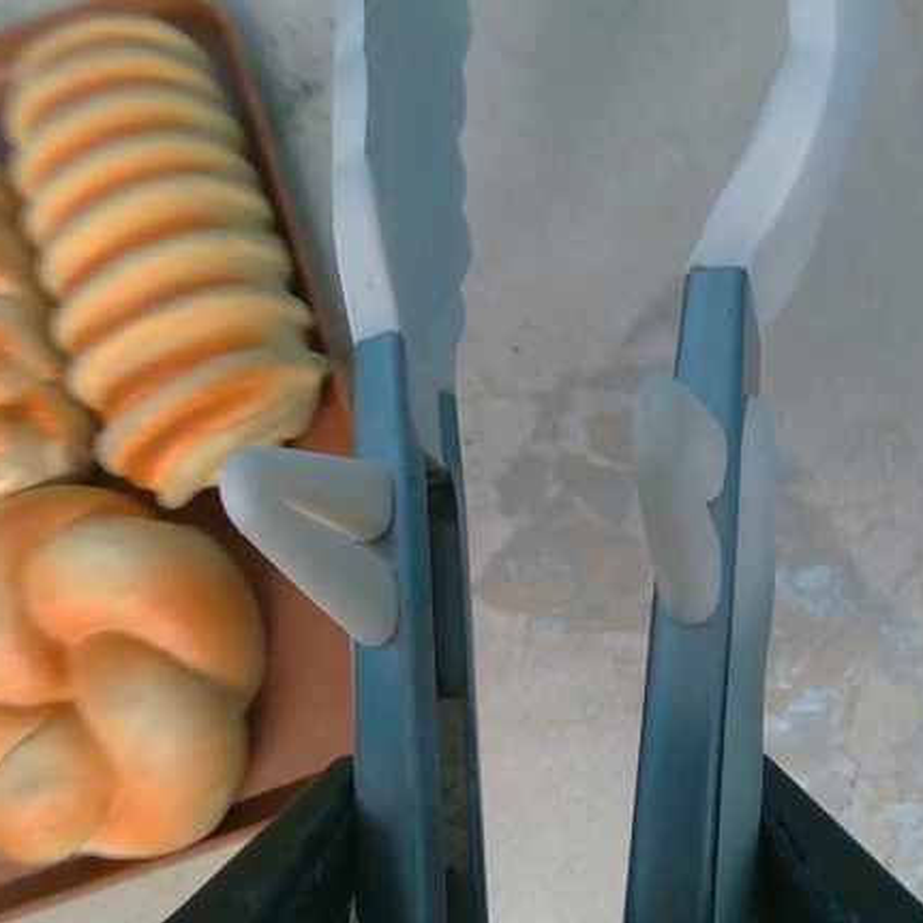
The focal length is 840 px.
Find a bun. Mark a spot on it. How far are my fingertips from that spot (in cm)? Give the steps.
Where the fingertips would meet: at (548, 795), depth ≈ 9.6 cm
Bun: at (91, 669), depth ≈ 20.8 cm
Forward = object depth - fingertip depth = 20.8 - 9.6 = 11.2 cm
Right of the fingertips ≈ -11.2 cm
Down from the fingertips ≈ 0.7 cm
Straight-line distance = √(forward² + right² + down²) = √(11.2² + (-11.2)² + 0.7²) = 15.9 cm
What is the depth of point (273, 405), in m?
0.22
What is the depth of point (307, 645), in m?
0.24
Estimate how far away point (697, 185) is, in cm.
25.6
